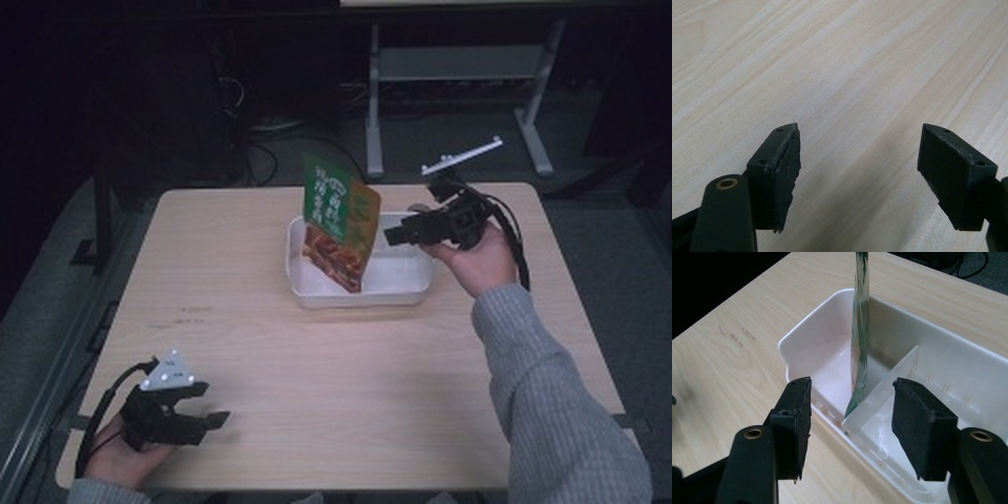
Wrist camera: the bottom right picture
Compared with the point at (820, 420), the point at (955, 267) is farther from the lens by 104.2cm.
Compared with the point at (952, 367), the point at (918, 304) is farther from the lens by 12.2cm.
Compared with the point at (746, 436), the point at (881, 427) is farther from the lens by 22.1cm.
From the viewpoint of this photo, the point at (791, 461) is 7.3cm away.
